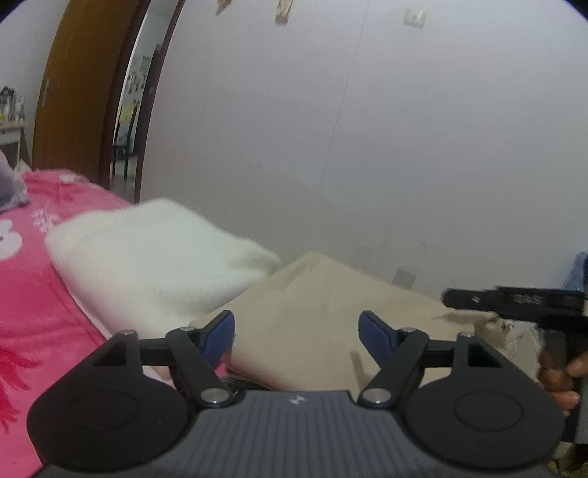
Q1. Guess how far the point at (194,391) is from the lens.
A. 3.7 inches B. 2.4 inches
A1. B.

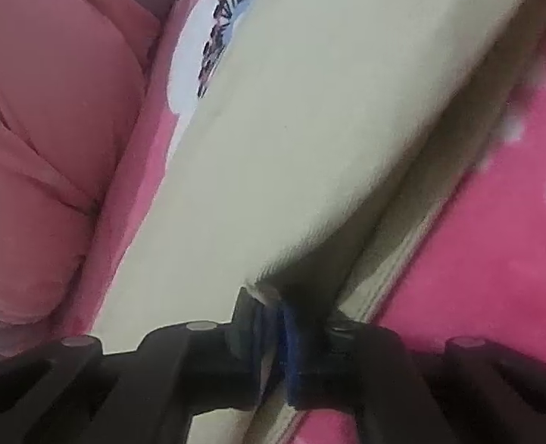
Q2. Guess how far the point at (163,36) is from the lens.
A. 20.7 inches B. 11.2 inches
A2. A.

